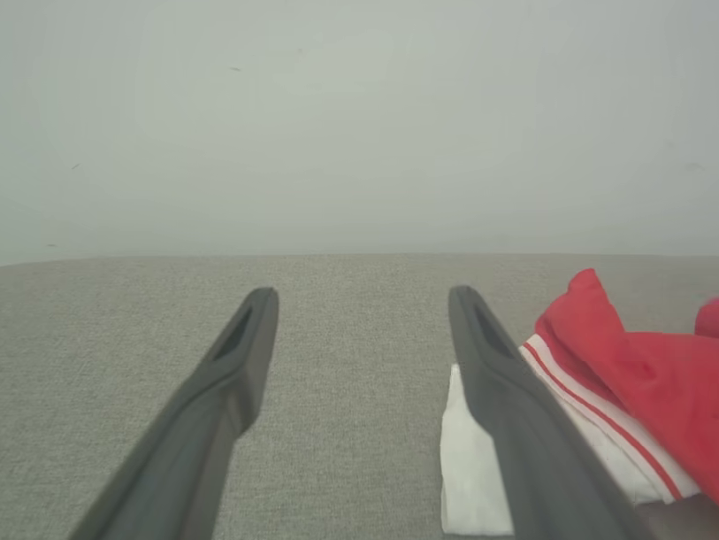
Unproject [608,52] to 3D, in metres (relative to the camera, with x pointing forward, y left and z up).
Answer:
(0.526, -0.315, 0.276)

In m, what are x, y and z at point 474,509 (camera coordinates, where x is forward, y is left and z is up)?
(0.209, -0.056, -0.118)

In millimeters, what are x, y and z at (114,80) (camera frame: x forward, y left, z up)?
(504, 284, 220)

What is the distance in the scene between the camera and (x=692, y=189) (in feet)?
2.071

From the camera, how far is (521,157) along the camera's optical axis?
0.585 meters

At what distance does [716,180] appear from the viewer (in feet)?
2.053

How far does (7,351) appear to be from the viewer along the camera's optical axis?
306 millimetres

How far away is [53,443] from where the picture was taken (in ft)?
0.781

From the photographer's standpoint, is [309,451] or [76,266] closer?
[309,451]

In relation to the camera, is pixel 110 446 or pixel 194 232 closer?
pixel 110 446

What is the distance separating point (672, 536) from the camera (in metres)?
0.201

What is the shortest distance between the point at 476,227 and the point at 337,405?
43.7cm

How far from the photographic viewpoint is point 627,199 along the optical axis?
2.071ft

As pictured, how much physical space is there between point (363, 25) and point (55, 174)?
425mm

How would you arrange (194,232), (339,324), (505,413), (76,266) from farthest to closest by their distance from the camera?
(194,232) → (76,266) → (339,324) → (505,413)

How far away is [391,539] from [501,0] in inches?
21.63

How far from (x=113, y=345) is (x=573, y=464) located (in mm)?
324

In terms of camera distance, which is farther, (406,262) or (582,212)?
(582,212)

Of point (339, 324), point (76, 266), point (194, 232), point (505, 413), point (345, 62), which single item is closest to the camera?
point (505, 413)

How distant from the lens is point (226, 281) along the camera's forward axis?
401 mm

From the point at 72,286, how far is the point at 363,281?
26.0cm

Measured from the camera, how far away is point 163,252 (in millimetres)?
611

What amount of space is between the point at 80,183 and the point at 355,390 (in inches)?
19.40
